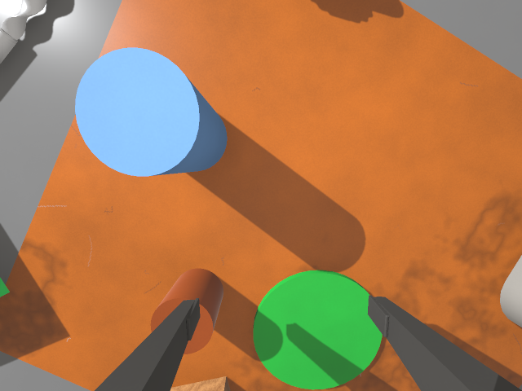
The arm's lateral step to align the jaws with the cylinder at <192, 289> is 0.05 meters to the left.
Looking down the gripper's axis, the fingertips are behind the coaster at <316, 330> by 0.04 meters.
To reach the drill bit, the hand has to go left.
